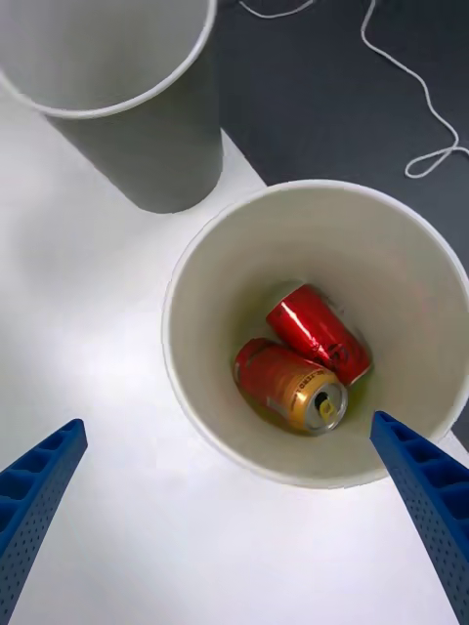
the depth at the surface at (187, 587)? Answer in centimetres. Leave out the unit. 44.0
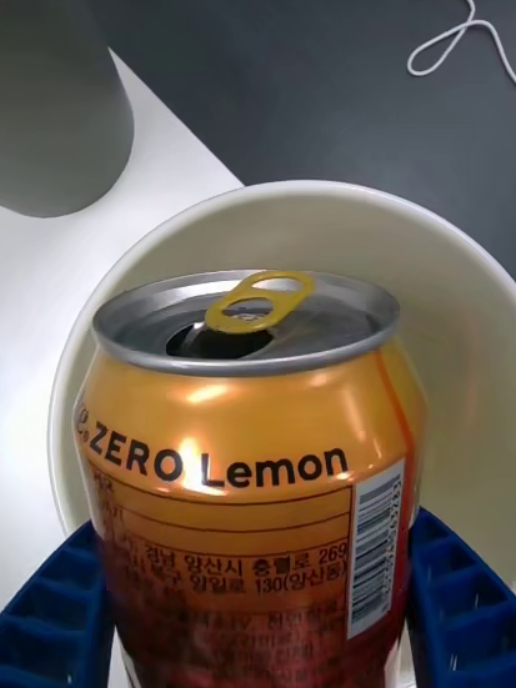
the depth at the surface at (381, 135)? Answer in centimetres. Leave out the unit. 48.4
